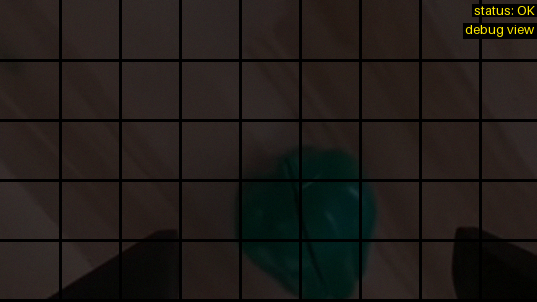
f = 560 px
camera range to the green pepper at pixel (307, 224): 6.9 in
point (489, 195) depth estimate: 8.5 in
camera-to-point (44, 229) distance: 9.0 in
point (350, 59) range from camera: 8.1 in
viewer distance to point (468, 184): 8.5 in
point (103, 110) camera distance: 8.5 in
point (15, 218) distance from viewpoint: 9.0 in
